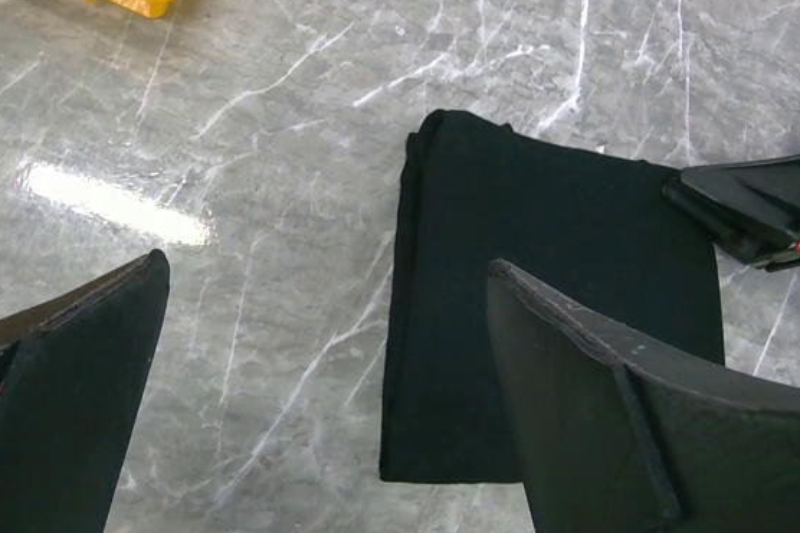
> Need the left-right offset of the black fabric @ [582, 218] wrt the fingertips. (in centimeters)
17.0cm to the right
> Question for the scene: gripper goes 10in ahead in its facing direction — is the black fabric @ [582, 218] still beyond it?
No
